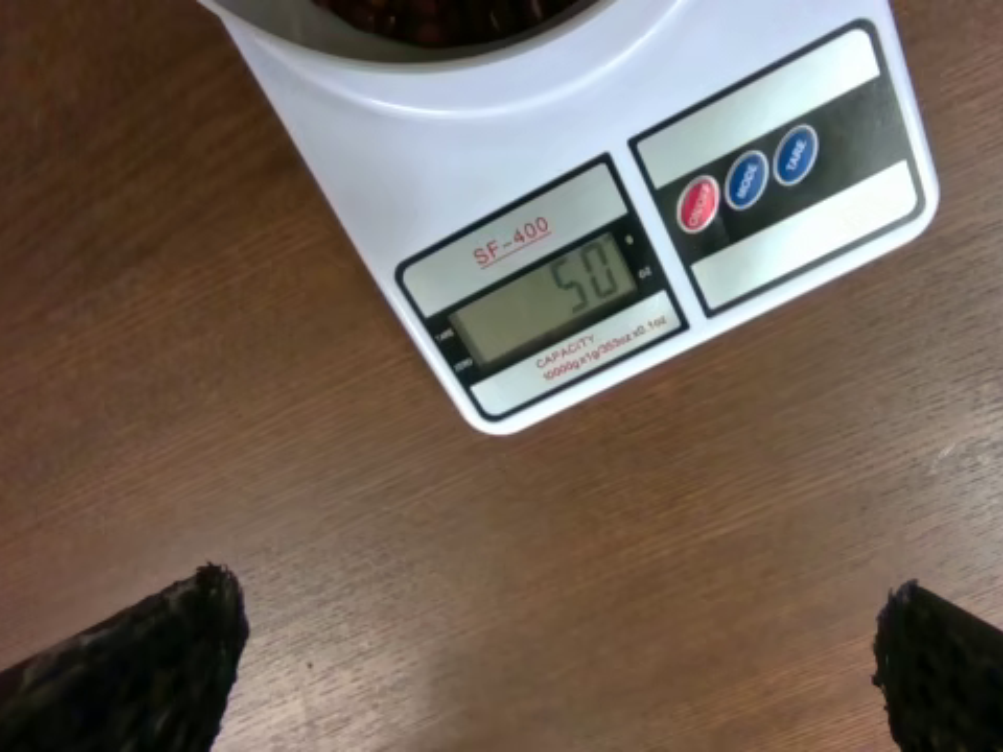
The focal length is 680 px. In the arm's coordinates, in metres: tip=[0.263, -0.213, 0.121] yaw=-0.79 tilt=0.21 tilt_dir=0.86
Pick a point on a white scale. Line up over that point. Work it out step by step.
White scale: pixel (607, 180)
Going straight down, the gripper lands at: (578, 396)
Gap right in the picture ≈ 0.007 m
Gap up in the picture ≈ 0.062 m
Picture right, in the arm's axes = (cos(yaw), sin(yaw)) = (cos(-0.79), sin(-0.79)) = (0.704, -0.710)
Picture up, in the arm's axes = (-sin(yaw), cos(yaw)) = (0.710, 0.704)
Move = gap right × picture right + gap up × picture up = 0.007 × (0.704, -0.710) + 0.062 × (0.710, 0.704) = (0.049, 0.039) m
Goal = tip + move = (0.263, -0.213) + (0.049, 0.039) = (0.312, -0.174) m
Length of the move = √(0.049² + 0.039²) = 0.063 m
Lined up before moving (within 0.02 m)? 0.063 ≥ 0.02, so no
